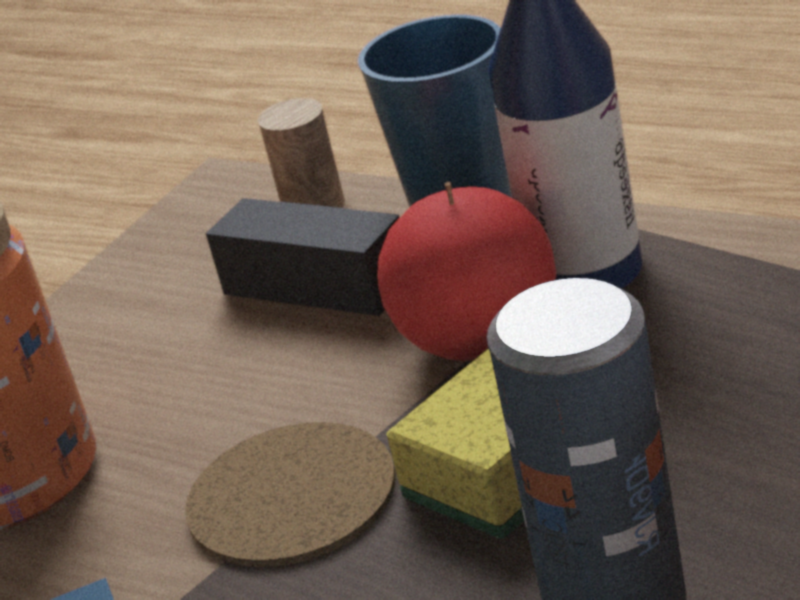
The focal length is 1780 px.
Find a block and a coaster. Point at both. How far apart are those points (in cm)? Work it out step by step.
Block: pixel (301, 254), depth: about 87.4 cm
Coaster: pixel (290, 494), depth: about 75.9 cm
Offset across the image: about 10.5 cm
Depth offset = 87.4 - 75.9 = 11.5 cm
Total distance = sqrt(offset across the image^2 + depth offset^2) = sqrt(10.5^2 + 11.5^2) = 15.6 cm
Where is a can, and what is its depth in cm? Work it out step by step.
Pixel: (587, 442)
Edges: (512, 456), (661, 434)
Apparent size = sqrt((661 - 512)^2 + (456 - 434)^2) = 151 px
Real size: about 5.1 cm
Depth = focal length * real size / apparent size = 1780 * 5.1 / 151 = 60.1 cm
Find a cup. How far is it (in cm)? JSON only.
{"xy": [440, 107], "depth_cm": 85.3}
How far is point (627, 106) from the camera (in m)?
2.44
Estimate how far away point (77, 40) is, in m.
3.05
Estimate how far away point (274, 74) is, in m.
2.77
